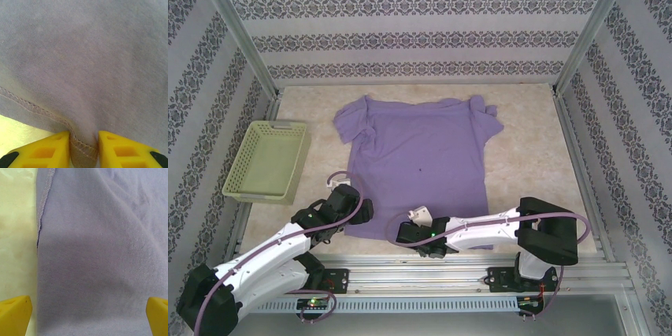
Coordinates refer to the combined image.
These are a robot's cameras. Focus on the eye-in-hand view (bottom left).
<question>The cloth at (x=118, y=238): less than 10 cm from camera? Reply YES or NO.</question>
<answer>NO</answer>
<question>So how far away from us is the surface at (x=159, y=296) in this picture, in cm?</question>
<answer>16.0 cm</answer>
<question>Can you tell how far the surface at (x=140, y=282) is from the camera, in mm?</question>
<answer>156 mm</answer>
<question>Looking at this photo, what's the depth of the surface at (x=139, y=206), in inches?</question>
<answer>6.9 in</answer>
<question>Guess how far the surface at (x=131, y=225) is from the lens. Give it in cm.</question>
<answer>16.9 cm</answer>
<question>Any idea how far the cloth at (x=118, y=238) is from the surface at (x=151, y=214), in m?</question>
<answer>0.058 m</answer>
